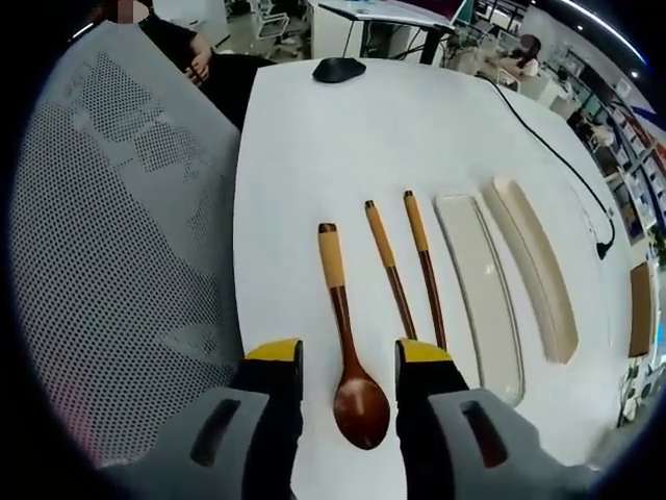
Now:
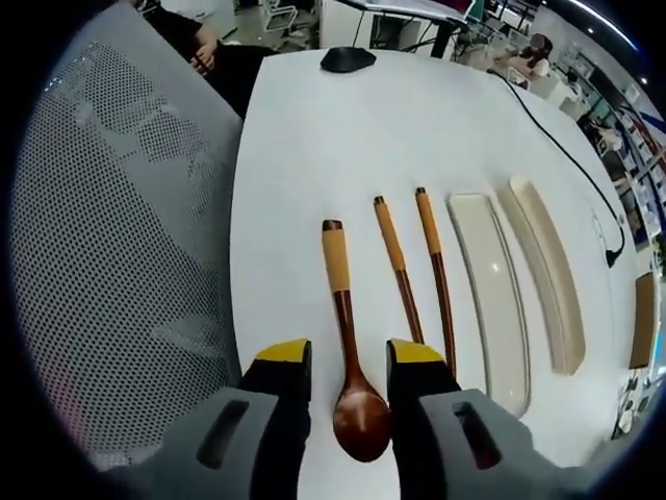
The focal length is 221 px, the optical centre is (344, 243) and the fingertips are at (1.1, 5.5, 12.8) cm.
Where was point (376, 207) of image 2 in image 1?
[366, 211]
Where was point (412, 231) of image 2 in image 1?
[401, 231]
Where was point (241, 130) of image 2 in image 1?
[239, 142]
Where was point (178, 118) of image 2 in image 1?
[175, 128]
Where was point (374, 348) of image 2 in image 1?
[368, 338]
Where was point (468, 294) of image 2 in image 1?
[456, 287]
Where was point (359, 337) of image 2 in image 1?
[354, 330]
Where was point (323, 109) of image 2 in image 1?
[316, 120]
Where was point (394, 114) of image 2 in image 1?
[384, 122]
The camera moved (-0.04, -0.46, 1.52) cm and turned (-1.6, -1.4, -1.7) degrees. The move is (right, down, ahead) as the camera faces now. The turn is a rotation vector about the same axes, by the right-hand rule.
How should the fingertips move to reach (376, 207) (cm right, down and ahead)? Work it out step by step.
Same point in image 1: (366, 211)
Lens distortion: small
Without the rotation = (366, 211) rotated by (1.6, 1.4, 1.7) degrees = (373, 205)
Parallax in x = 373 − 376 = -3 px, too small to triangulate
Depth ≈ 17.7 cm
Right of the camera = (x − centre x) × depth ÷ focal length = (376 − 344) × 17.7 ÷ 221 = 2.6 cm
Down from the camera = (y − centre y) × depth ÷ focal length = (207 − 243) × 17.7 ÷ 221 = -2.9 cm
From the fingertips = (right, down, depth) − fingertips = (2.6, -2.9, 17.7) − (1.1, 5.5, 12.8) = (1.5, -8.4, 4.9) cm
Is that point where the fingertips would close? no
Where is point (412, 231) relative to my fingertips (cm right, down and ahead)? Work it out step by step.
Same point in image 1: (401, 231)
Lens distortion: small
Without the rotation = (401, 231) rotated by (1.6, 1.4, 1.7) degrees = (407, 226)
Parallax in x = 407 − 412 = -5 px, too small to triangulate
Depth ≈ 17.2 cm
Right of the camera ≈ 5.5 cm
Down from the camera ≈ -0.9 cm
From the fingertips = (right, down, depth) − fingertips = (5.5, -0.9, 17.2) − (1.1, 5.5, 12.8) = (4.4, -6.4, 4.4) cm
Is that point where the fingertips would close? no
